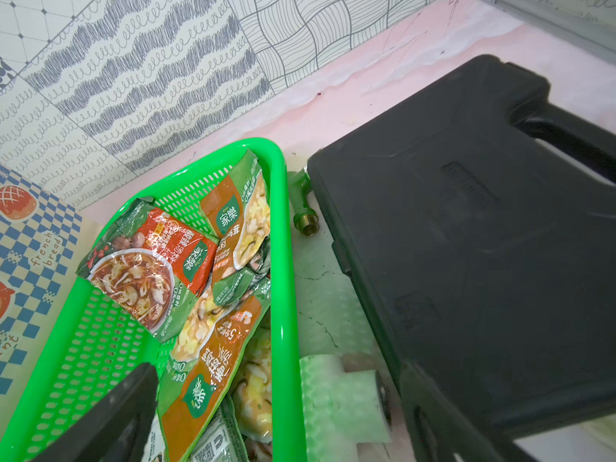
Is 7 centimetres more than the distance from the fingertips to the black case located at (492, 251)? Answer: nope
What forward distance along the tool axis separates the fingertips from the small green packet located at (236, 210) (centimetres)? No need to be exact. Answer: approximately 22 centimetres
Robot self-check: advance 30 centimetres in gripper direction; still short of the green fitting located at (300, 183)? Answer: nope
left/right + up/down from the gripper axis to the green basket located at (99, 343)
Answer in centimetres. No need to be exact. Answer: 19 centimetres left, 14 centimetres down
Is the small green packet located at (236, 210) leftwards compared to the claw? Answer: yep
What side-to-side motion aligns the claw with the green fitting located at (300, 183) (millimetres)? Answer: 29 millimetres right
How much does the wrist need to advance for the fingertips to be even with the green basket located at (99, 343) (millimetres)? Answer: approximately 133 millimetres
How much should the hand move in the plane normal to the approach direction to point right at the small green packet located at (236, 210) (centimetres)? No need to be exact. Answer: 5 centimetres left, 3 centimetres down
